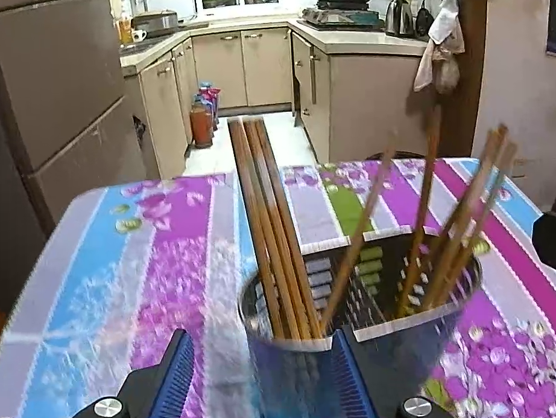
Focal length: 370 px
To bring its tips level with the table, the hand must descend 189mm.
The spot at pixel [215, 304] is 0mm above the table.
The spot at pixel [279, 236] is 160mm above the table.
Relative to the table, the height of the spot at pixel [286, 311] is 119mm.
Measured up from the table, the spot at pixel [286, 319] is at 115mm.
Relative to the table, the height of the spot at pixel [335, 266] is 125mm.
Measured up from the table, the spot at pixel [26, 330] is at 0mm.
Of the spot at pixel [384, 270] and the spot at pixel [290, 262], the spot at pixel [384, 270] is lower.
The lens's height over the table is 298mm.
